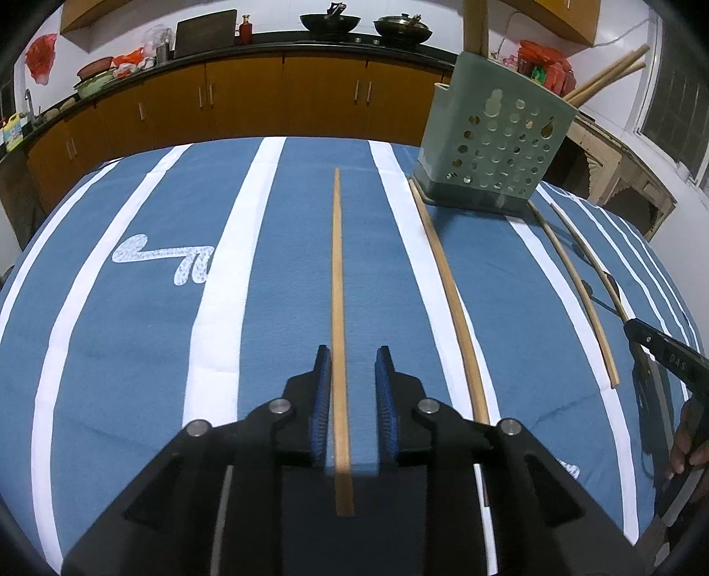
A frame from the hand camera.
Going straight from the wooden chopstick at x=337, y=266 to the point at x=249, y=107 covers 131.8 centimeters.
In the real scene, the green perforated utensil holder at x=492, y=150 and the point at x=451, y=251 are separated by 10.4 centimeters, point to point.
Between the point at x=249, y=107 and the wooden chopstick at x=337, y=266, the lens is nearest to the wooden chopstick at x=337, y=266.
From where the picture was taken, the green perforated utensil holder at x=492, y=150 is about 19.5 centimeters away.
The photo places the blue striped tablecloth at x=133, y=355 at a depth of 11.2 centimeters.
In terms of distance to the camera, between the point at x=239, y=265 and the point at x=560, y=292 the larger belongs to the point at x=560, y=292.
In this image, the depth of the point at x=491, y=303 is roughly 17.0 centimeters.
